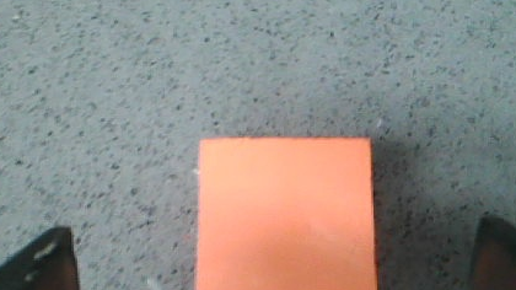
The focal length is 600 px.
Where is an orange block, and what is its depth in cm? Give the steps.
Location: (286, 252)
Opposite edges: (198, 235), (374, 235)
Span in the image = 374 - 198 = 176 px
Physical span ≈ 5.8 cm
Distance = focal length * physical span / span in the image = 600 * 5.8 / 176 = 19.8 cm
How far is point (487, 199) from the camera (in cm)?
26.7
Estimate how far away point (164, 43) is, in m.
0.288
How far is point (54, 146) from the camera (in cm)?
26.8
